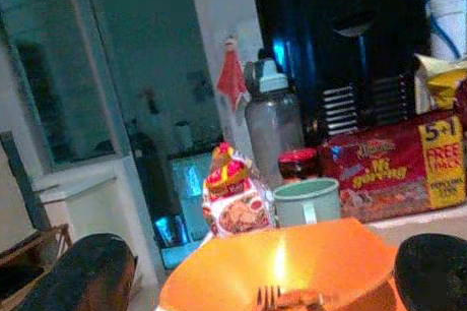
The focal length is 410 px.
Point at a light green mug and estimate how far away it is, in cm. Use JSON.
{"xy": [304, 202], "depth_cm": 46.3}
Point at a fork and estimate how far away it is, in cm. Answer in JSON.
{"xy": [268, 294], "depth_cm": 38.4}
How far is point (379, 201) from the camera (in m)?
0.547
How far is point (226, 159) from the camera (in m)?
0.586
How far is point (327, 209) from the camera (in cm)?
47.4
